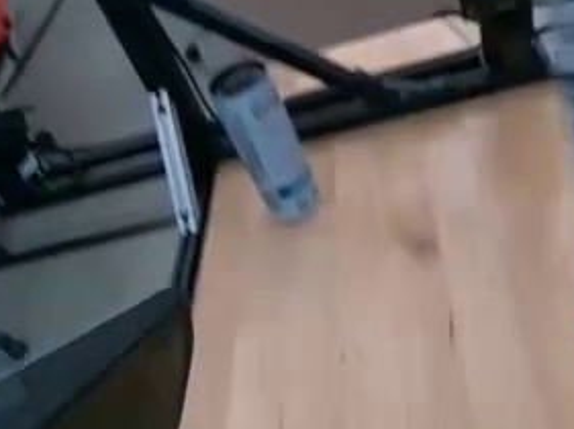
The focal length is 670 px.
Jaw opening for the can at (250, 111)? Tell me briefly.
To grasp the can at (250, 111), the gripper must open about 55 millimetres.
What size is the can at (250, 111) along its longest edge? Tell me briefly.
The real-world length of the can at (250, 111) comes to approximately 163 millimetres.
